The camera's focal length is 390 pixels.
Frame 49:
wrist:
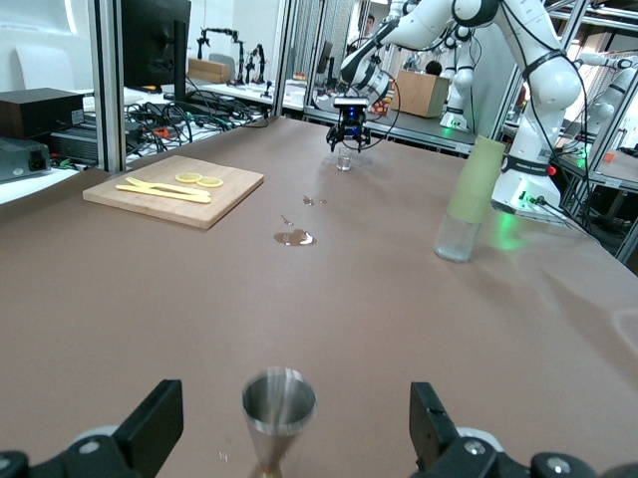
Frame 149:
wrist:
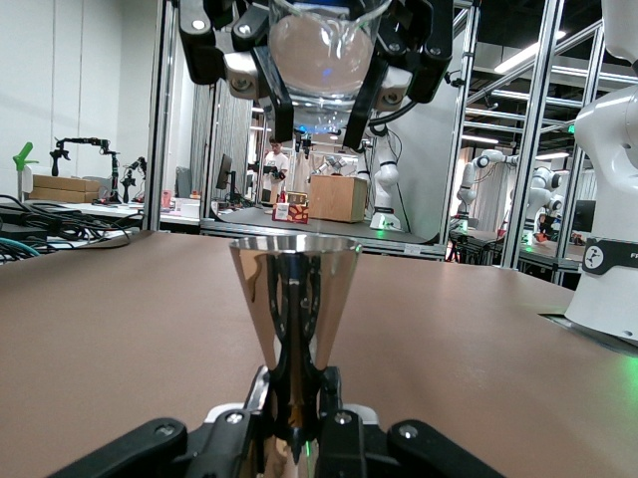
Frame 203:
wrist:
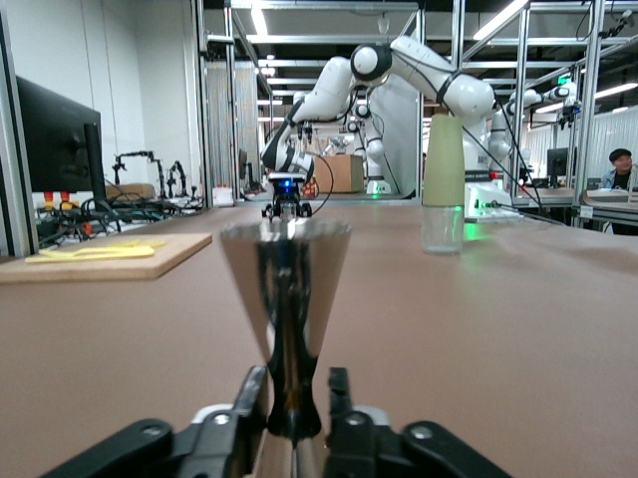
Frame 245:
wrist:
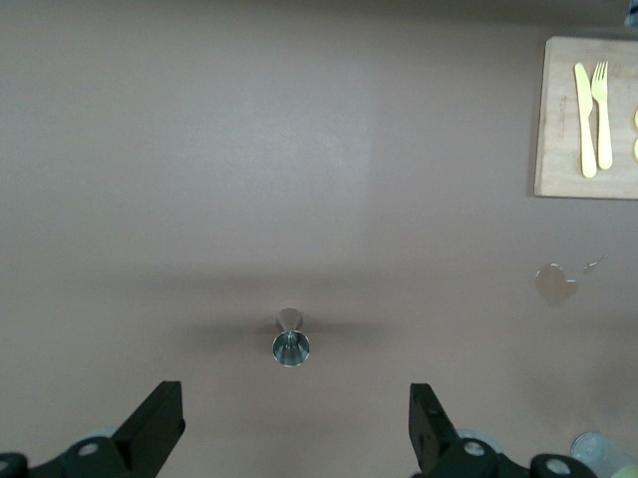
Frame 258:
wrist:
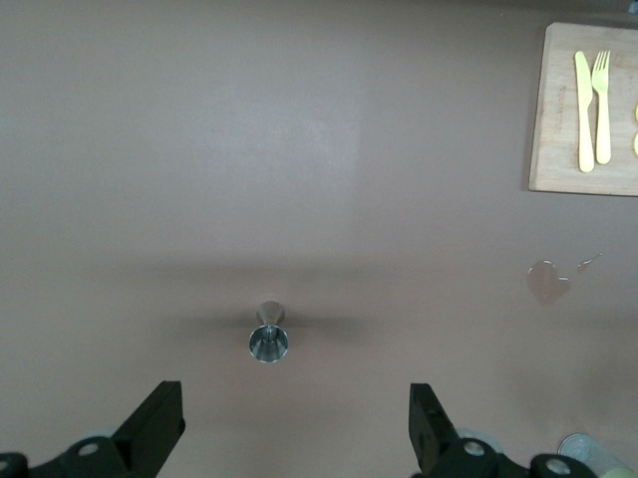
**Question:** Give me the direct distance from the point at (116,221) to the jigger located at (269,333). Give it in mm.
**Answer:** I get 263 millimetres.

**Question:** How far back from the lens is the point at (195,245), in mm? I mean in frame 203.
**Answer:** Estimated at 719 millimetres.

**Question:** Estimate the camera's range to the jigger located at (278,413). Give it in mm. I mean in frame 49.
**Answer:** The camera is 257 millimetres from the jigger located at (278,413).

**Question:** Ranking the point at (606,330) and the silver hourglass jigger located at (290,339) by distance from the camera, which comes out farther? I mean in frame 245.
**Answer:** The point at (606,330) sits farther back.

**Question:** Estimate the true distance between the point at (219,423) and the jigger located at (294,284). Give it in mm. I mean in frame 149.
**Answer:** Straight line: 49 millimetres.

